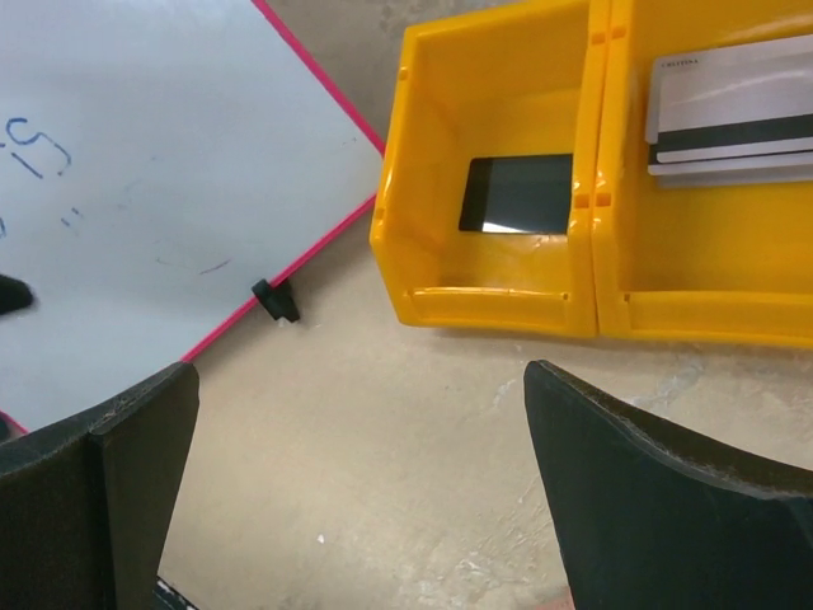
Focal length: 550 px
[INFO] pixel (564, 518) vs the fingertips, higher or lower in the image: lower
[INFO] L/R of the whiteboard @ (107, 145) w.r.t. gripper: left
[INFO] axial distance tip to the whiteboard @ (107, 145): 24.9 cm
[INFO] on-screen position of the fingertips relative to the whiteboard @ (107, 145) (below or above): below
